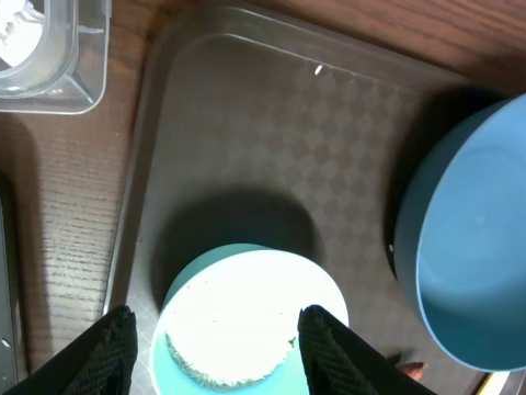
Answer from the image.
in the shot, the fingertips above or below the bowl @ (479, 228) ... below
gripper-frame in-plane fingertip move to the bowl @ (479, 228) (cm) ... right: 21.6, down: 7.7
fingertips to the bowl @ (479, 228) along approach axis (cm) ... 17.7
